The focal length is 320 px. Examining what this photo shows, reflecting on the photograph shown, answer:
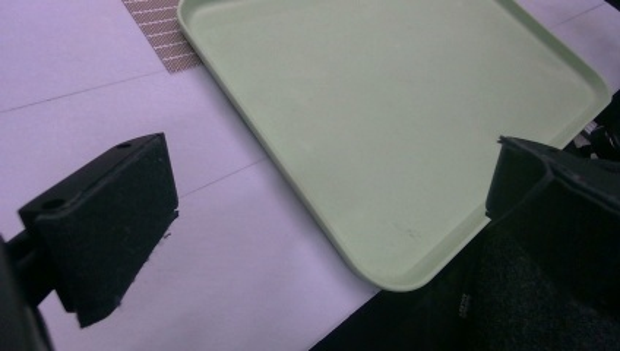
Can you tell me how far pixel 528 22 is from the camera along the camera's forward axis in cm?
37.5

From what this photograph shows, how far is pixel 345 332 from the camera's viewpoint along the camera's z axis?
0.178 m

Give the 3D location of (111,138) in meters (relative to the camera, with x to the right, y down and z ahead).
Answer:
(-0.117, -0.022, 0.186)

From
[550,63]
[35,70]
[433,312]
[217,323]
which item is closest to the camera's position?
[217,323]

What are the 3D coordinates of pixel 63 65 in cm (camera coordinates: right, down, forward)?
(-15.7, -7.0, 20.0)

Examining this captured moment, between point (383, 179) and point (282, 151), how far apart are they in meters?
0.072

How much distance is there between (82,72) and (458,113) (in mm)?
283

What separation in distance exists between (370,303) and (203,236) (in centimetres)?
10.4

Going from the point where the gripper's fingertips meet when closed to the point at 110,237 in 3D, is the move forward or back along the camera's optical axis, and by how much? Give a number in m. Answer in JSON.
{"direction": "back", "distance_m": 0.043}

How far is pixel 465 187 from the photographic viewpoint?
0.776 feet

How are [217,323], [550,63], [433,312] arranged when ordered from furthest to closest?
1. [550,63]
2. [433,312]
3. [217,323]

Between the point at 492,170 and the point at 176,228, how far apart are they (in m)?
0.234

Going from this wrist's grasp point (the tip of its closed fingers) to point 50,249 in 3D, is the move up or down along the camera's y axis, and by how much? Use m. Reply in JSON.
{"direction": "down", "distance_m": 0.017}

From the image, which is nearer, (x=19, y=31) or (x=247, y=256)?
(x=247, y=256)

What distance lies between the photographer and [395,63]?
0.282 m

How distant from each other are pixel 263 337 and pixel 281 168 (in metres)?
0.094

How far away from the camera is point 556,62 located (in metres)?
0.358

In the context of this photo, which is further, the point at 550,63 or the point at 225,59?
the point at 550,63

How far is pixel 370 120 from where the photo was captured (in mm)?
243

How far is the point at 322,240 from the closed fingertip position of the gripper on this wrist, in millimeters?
94

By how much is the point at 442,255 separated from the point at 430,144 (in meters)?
0.090

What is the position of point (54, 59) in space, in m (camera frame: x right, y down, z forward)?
(-0.162, -0.074, 0.200)

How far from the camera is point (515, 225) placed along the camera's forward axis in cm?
7.7

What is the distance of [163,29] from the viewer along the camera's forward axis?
23.6 cm

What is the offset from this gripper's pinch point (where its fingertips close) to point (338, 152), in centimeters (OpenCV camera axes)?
(1.5, -1.1, 11.3)

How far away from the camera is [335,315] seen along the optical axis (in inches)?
6.78

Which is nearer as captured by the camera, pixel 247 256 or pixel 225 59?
pixel 247 256
